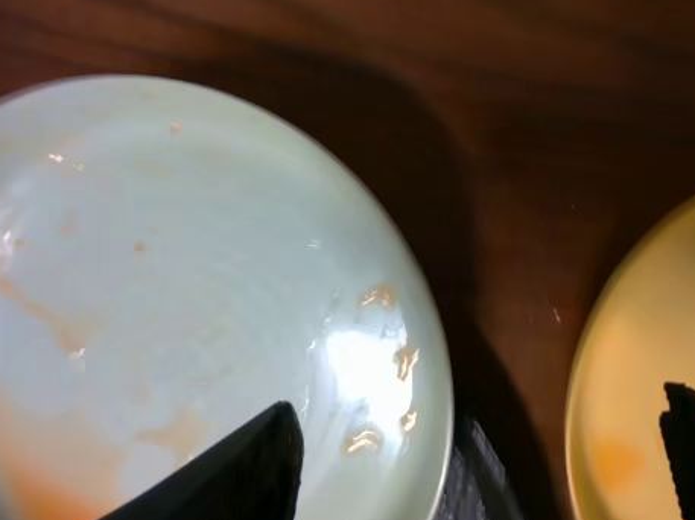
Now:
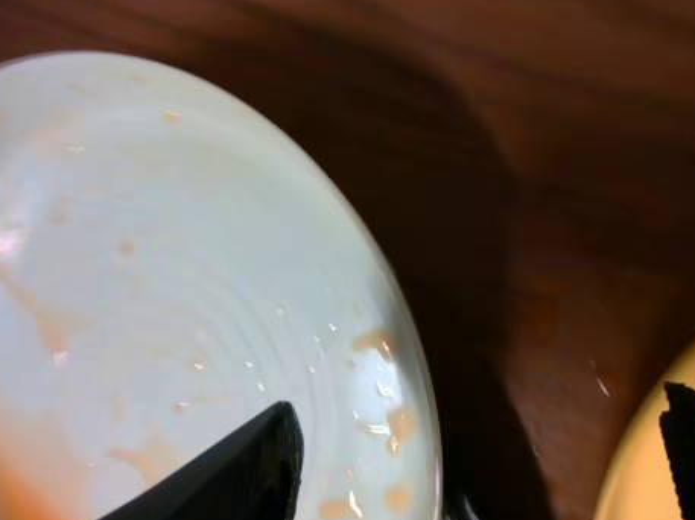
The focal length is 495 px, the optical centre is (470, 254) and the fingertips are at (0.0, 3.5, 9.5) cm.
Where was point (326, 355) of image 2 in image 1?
[334, 314]
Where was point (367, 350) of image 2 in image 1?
[371, 302]
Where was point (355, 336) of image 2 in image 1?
[360, 293]
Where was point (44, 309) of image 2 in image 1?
[59, 318]
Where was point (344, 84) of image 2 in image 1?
[312, 91]
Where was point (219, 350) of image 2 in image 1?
[238, 326]
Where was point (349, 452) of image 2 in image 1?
[363, 393]
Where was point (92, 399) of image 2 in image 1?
[112, 394]
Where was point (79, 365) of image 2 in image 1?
[98, 361]
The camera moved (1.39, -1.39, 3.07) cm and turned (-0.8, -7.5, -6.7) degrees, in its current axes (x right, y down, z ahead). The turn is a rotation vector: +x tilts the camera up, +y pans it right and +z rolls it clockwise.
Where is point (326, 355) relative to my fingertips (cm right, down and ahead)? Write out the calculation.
Same point in image 1: (334, 314)
Lens distortion: small
With the camera's turn undone = (334, 314) rotated by (0.8, 7.5, 6.7) degrees = (396, 293)
Parallax in x = 396 - 326 = 70 px
Pixels from centre = 396 - 470 = -74 px
Depth = (focal length * move right - pixels from centre * move ahead) / parallax = (495 * 1.39 - (-74) * 3.07) / 70 = (688.05 - (-227.18)) / 70 = 915.23 / 70 = 13.1 cm
Right of the camera = (x - centre x) * depth / focal length = (326 - 470) * 13.1 / 495 = -3.8 cm
Down from the camera = (y - centre y) * depth / focal length = (355 - 254) * 13.1 / 495 = 2.7 cm
Offset = (right, down, depth) - fingertips = (-3.8, 2.7, 13.1) - (0.0, 3.5, 9.5) = (-3.8, -0.8, 3.6) cm
Is that point where the fingertips would close? no
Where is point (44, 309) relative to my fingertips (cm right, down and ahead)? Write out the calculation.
Same point in image 1: (59, 318)
Lens distortion: small
With the camera's turn undone = (59, 318) rotated by (0.8, 7.5, 6.7) degrees = (155, 265)
Parallax in x = 155 - 44 = 111 px
Pixels from centre = 155 - 470 = -315 px
Depth = (focal length * move right - pixels from centre * move ahead) / parallax = (495 * 1.39 - (-315) * 3.07) / 111 = (688.05 - (-967.05)) / 111 = 1655.1 / 111 = 14.9 cm
Right of the camera: about -13.0 cm
Down from the camera: about 1.7 cm
Offset = (right, down, depth) - fingertips = (-13.0, 1.7, 14.9) - (0.0, 3.5, 9.5) = (-13.0, -1.8, 5.4) cm
Is that point where the fingertips would close? no
